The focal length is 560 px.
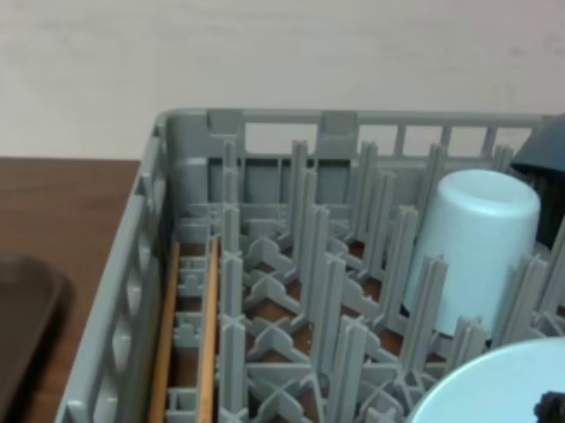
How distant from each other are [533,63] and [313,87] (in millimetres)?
221

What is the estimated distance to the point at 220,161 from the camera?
1.589 feet

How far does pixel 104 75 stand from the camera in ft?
1.888

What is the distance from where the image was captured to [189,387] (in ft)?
1.042

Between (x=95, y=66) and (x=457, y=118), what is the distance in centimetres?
35.5

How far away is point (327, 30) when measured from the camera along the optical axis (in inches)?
22.18

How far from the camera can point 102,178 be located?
1.887ft

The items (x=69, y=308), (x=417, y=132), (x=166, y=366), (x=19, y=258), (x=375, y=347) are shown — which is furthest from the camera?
(x=417, y=132)

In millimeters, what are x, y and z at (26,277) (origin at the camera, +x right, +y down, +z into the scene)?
(-193, 49, 408)

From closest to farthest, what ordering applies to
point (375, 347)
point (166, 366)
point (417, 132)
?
point (166, 366) < point (375, 347) < point (417, 132)

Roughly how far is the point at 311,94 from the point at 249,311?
287 mm

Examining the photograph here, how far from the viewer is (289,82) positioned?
0.586 metres

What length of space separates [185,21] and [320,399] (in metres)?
0.400

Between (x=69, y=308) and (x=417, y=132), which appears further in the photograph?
(x=417, y=132)

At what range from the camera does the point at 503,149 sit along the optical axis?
1.597ft

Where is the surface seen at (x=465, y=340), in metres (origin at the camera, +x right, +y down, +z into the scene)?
(0.104, 0.074, 0.325)

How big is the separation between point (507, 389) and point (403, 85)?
44.5cm

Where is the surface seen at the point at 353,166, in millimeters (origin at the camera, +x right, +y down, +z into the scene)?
(60, -38, 493)

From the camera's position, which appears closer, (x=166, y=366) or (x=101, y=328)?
(x=101, y=328)

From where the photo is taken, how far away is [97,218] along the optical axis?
19.66 inches

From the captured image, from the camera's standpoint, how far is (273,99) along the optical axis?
23.40 inches

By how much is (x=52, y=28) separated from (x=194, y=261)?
1.001ft
